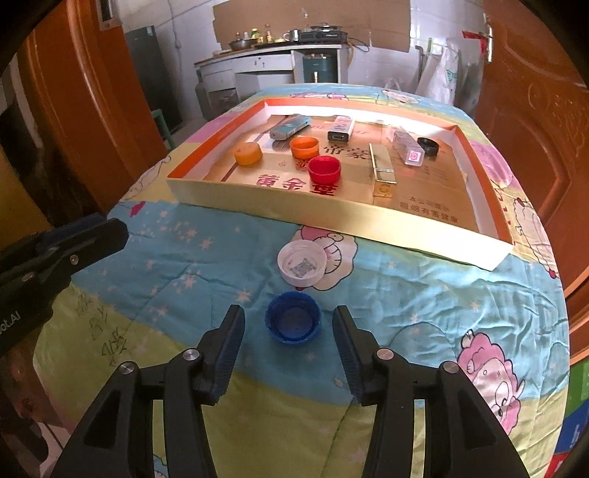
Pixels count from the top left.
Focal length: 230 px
Could you figure out which of the orange cap @ <304, 147> and the gold box @ <383, 173> is farther away?
Answer:
The farther one is the orange cap.
Tell me: the teal bar @ <289, 126> or the white cap @ <302, 265>, which is nearer the camera?
Answer:
The white cap, by the look of it.
Work out how far the black cap @ <428, 146> is from the blue cap @ <293, 322>. Answer in cm. No need to be exact.
Answer:
Best guess: 24 cm.
Tell me how wide the orange cap @ <304, 147> is. Answer in cm. No need to be exact.
Answer:
3 cm wide.
Q: distance between the teal bar @ <289, 126> and the shallow cardboard tray @ <353, 215> in cm? No need to be exact.
Answer:
Looks like 17 cm.
The white bar @ <341, 129> or the blue cap @ <293, 322>: which one is nearer the camera?
Answer:
The blue cap is closest.
